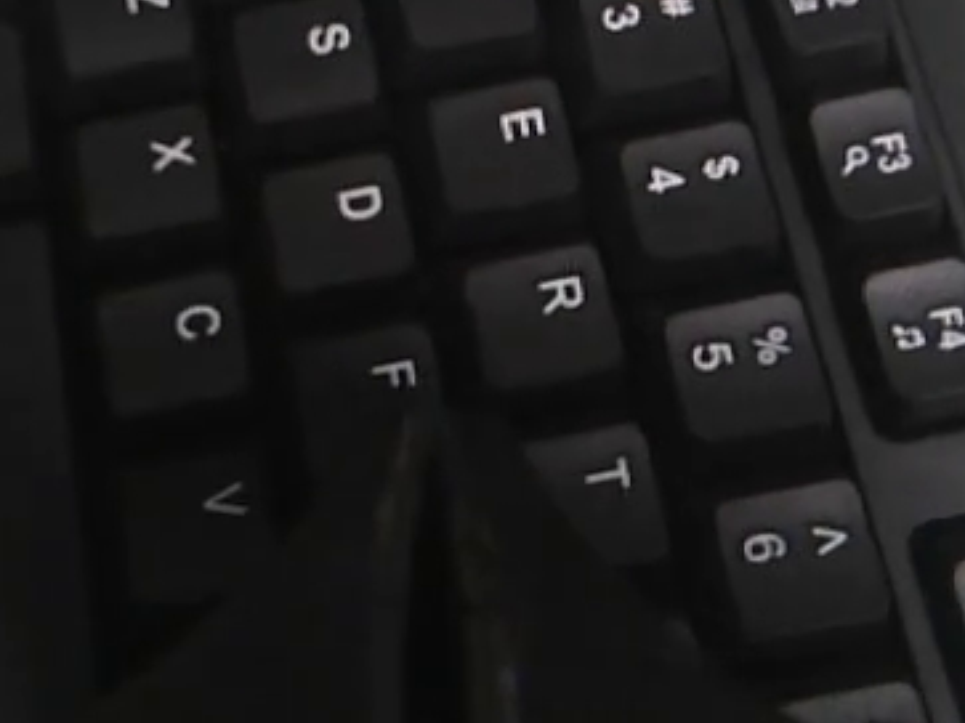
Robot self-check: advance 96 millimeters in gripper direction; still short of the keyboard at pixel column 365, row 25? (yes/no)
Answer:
No.
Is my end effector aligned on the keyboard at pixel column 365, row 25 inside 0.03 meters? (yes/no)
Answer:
No.
